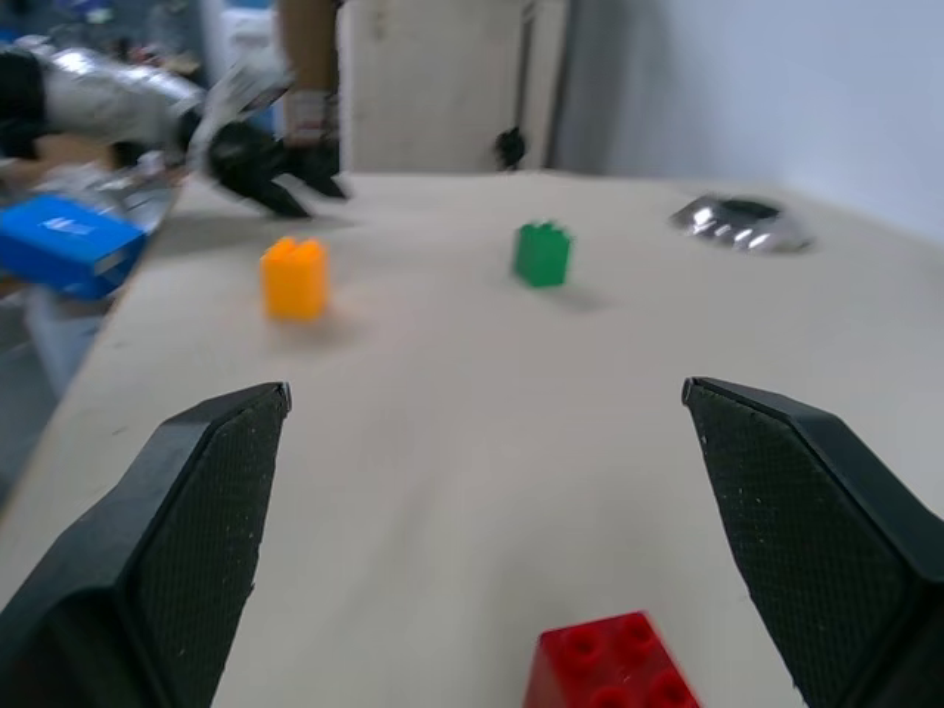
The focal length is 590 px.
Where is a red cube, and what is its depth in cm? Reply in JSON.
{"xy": [611, 663], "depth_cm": 13.9}
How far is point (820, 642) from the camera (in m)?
0.07
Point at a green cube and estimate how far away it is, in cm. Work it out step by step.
Location: (542, 250)
Endpoints: (538, 287), (546, 223)
Apparent size = sqrt((546 - 538)^2 + (287 - 223)^2) = 64 px
Physical size ≈ 5.0 cm
Distance = focal length * physical size / apparent size = 590 * 5.0 / 64 = 46.1 cm
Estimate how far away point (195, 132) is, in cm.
49.5
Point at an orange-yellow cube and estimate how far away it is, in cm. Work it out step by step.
Location: (297, 286)
Endpoints: (295, 242), (295, 317)
Apparent size = 317 - 242 = 75 px
Physical size ≈ 4.9 cm
Distance = focal length * physical size / apparent size = 590 * 4.9 / 75 = 38.5 cm
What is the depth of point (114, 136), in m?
0.49
